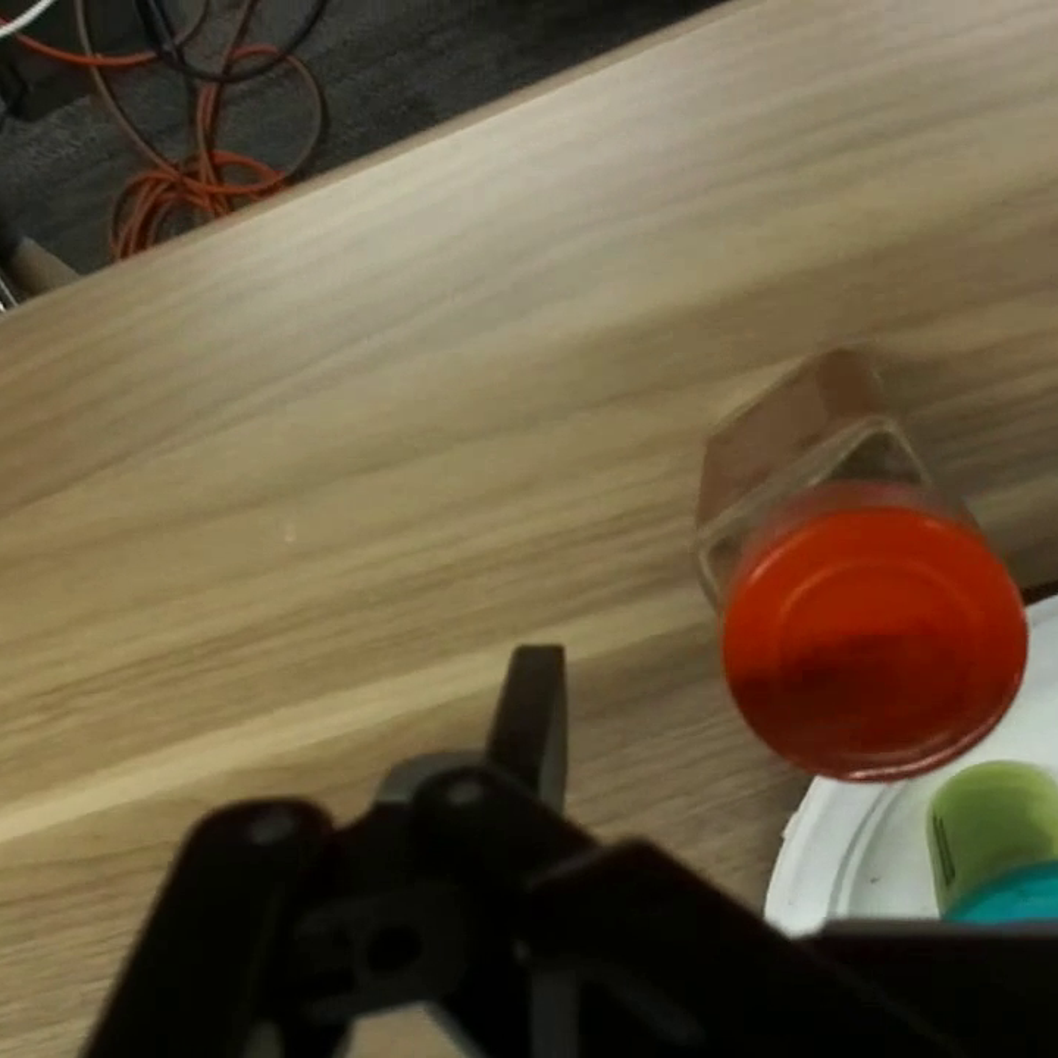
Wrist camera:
Prompt: If the red lid were slid straight up to the top edge of the photo, would it still be in the left half?
Response: no

Prompt: Sorting detections by x descending, would the red lid come after or before an object sitting exactly at the image centre?
Response: before

